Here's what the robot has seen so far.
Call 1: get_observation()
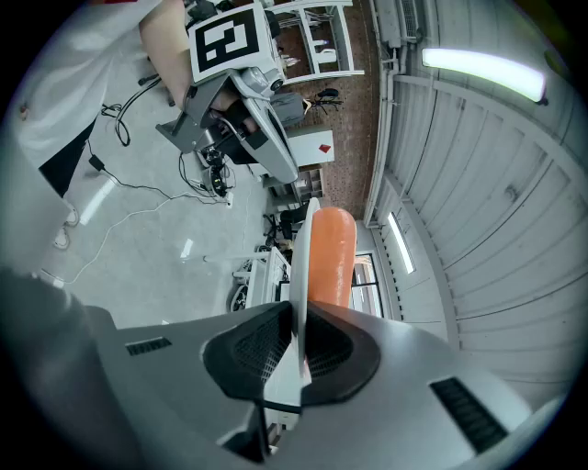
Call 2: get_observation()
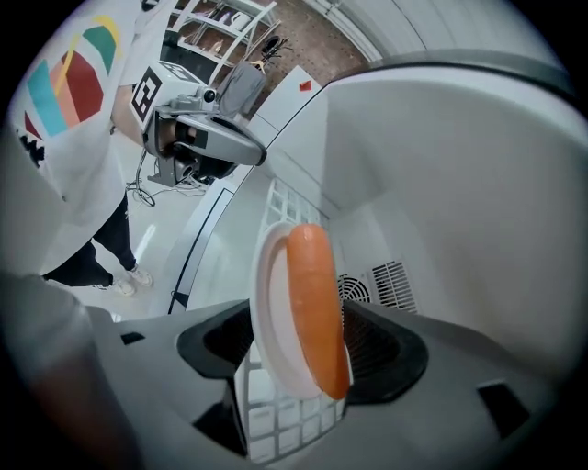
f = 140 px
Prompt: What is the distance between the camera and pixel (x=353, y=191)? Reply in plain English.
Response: The camera sees pixel (x=353, y=191) at a depth of 0.8 feet.

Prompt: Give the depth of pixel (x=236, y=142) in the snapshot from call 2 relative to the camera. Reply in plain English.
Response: Pixel (x=236, y=142) in the snapshot from call 2 appears at a camera distance of 0.4 feet.

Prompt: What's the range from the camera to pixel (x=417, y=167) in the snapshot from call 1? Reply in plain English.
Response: From where the picture was taken, pixel (x=417, y=167) in the snapshot from call 1 is about 5.6 feet away.

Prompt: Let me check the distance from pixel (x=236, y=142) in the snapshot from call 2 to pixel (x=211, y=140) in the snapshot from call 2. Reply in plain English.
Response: The straight-line distance between pixel (x=236, y=142) in the snapshot from call 2 and pixel (x=211, y=140) in the snapshot from call 2 is 0.1 feet.

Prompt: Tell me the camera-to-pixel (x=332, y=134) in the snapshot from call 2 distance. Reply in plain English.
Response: The depth of pixel (x=332, y=134) in the snapshot from call 2 is 0.5 feet.

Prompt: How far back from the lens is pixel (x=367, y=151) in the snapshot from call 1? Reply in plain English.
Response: Pixel (x=367, y=151) in the snapshot from call 1 is at a depth of 8.1 feet.

